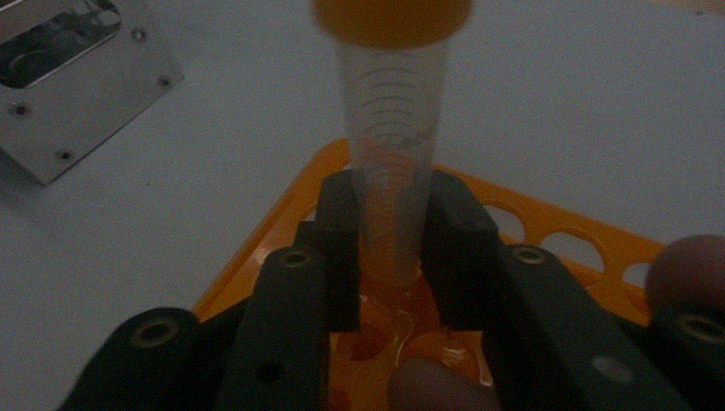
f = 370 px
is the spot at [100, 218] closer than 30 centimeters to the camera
yes

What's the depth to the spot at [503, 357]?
approximately 6.9 centimeters

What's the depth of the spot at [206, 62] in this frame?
approximately 25.0 centimeters

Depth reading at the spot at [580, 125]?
approximately 19.9 centimeters

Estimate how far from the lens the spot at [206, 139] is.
approximately 20.9 centimeters

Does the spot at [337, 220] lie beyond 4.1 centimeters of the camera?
yes

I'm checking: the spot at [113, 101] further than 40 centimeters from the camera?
no

